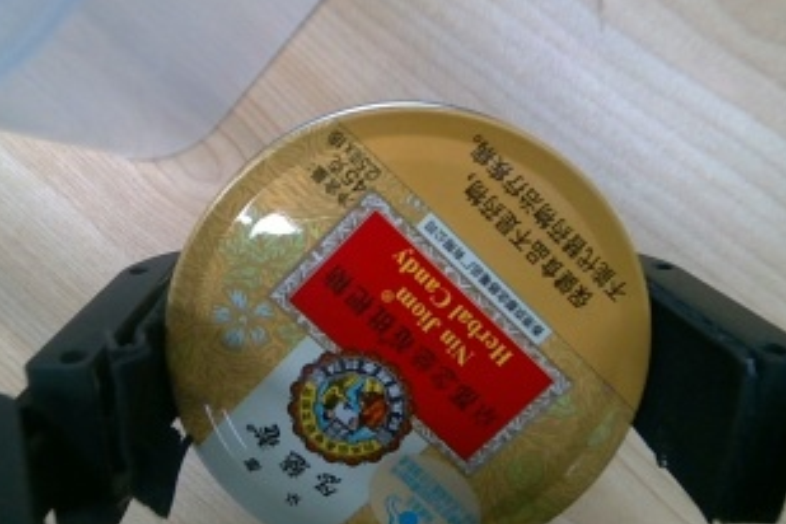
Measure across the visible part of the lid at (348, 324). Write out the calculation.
Physical span ≈ 6.7 cm
Edges: (169, 324), (647, 324)
Span in the image = 647 - 169 = 478 px
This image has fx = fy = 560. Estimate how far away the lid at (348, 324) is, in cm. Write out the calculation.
Distance = focal length × physical span / span in the image = 560 × 6.7 / 478 = 7.8 cm
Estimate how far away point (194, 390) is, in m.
0.08
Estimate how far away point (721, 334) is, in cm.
7.0
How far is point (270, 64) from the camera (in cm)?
15.4
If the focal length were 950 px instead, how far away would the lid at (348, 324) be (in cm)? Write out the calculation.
Distance = focal length × physical span / span in the image = 950 × 6.7 / 478 = 13.3 cm
